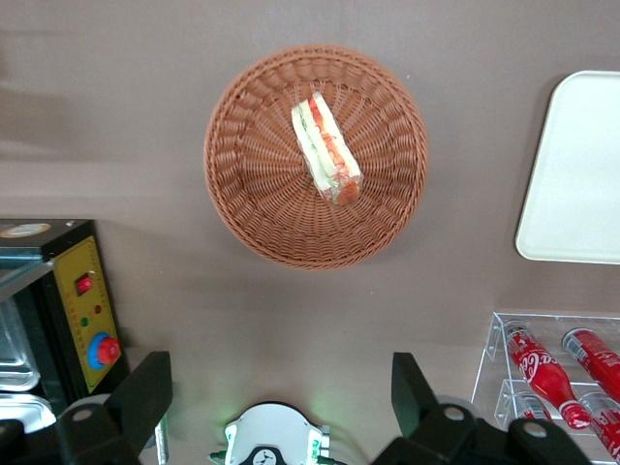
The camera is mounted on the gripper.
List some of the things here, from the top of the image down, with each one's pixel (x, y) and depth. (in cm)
1. wrapped sandwich: [337, 176], 41.8 cm
2. brown wicker basket: [260, 183], 54.5 cm
3. white tray: [571, 212], 55.0 cm
4. red soda bottle: [603, 365], 54.9 cm
5. red soda bottle: [543, 374], 51.6 cm
6. clear plastic bin: [499, 379], 66.6 cm
7. red soda bottle: [528, 405], 55.0 cm

